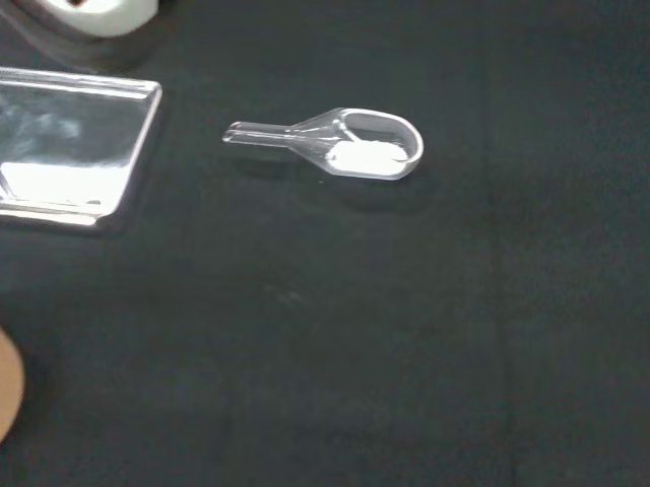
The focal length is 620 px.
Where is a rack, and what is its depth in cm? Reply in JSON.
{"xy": [71, 153], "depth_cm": 34.5}
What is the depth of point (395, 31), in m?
0.406
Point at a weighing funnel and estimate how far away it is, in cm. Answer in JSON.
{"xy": [355, 151], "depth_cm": 33.7}
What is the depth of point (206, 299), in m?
0.296
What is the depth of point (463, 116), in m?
0.363
